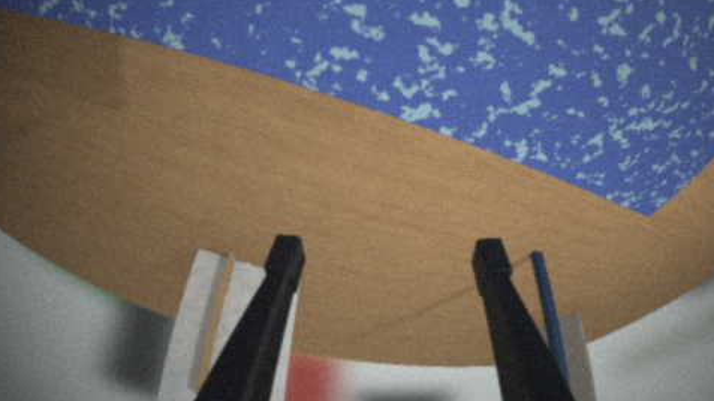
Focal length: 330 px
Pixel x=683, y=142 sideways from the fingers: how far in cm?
right by 15.4

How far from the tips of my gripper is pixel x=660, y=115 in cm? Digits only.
13.4

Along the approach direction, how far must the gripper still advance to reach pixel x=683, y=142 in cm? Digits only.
3.1

